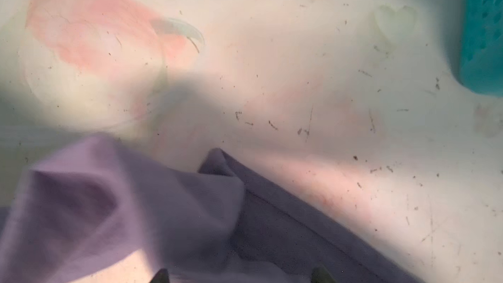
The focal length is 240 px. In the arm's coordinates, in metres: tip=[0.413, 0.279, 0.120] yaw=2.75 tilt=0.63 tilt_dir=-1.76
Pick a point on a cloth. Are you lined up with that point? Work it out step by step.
Cloth: at (240, 241)
Spot straight below the gripper: (251, 228)
Error right in the picture ≈ -0.009 m
Error up in the picture ≈ -0.009 m
Picture right, in the arm's axes = (cos(yaw), sin(yaw)) = (cos(2.75), sin(2.75)) = (-0.924, 0.382)
Picture up, in the arm's axes = (-sin(yaw), cos(yaw)) = (-0.382, -0.924)
Move = error right × picture right + error up × picture up = -0.009 × (-0.924, 0.382) + (-0.009) × (-0.382, -0.924) = (0.012, 0.005) m
Goal = tip + move = (0.413, 0.279) + (0.012, 0.005) = (0.425, 0.284) m
Length of the move = √(0.012² + 0.005²) = 0.013 m
Lined up (within 0.02 m)? 0.013 < 0.02, so yes
